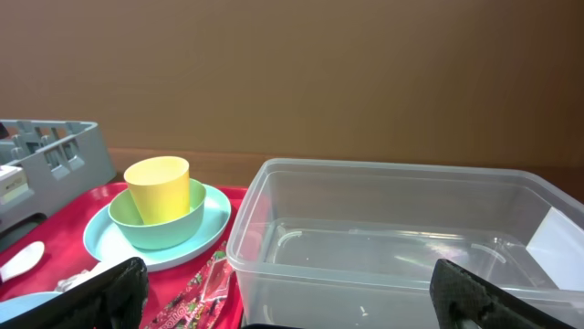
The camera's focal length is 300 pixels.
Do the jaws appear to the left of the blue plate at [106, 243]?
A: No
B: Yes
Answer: A
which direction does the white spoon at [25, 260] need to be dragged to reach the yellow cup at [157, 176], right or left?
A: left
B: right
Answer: B
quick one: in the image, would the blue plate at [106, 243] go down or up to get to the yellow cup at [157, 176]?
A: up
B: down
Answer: A
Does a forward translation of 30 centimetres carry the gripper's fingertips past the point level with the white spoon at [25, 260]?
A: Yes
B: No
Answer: A
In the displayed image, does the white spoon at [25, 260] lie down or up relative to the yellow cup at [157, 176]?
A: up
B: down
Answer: B
